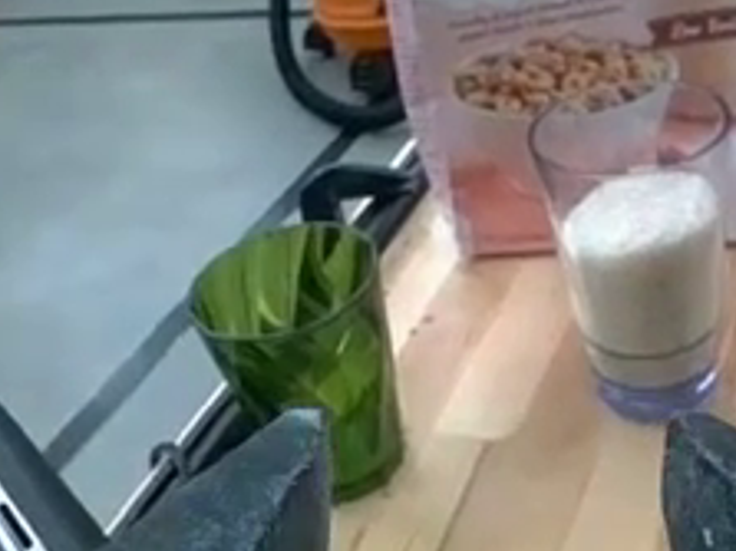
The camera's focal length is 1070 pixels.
the spot at pixel (265,470) to the spot at pixel (61,252) straight line (metres)	2.66
range to the spot at pixel (100,394) (metres)	2.12
estimated depth of the spot at pixel (80,526) (metres)	0.28
z offset the spot at pixel (90,117) from the spot at pixel (632,506) (metres)	2.85
